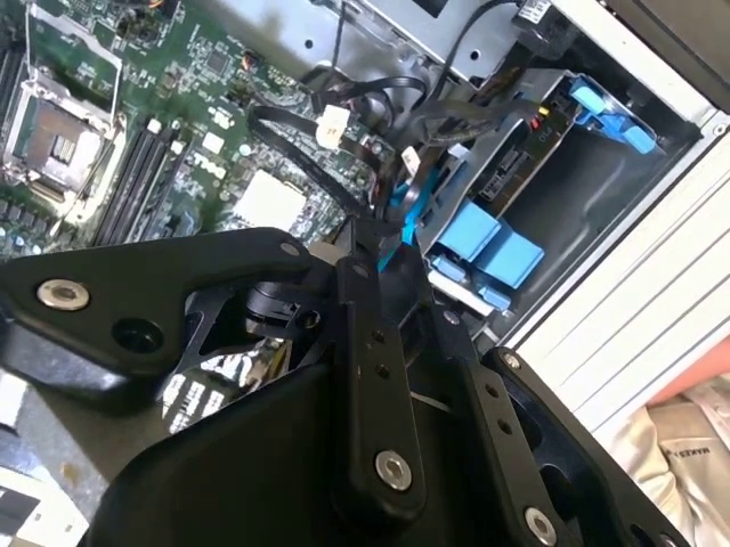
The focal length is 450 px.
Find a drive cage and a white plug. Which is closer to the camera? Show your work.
Drive cage: at (593, 171), depth ≈ 26.9 cm
White plug: at (332, 127), depth ≈ 23.8 cm
Depths: 23.8 < 26.9
Answer: white plug
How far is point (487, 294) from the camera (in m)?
0.246
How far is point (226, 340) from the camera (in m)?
0.099
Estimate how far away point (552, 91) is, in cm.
21.2
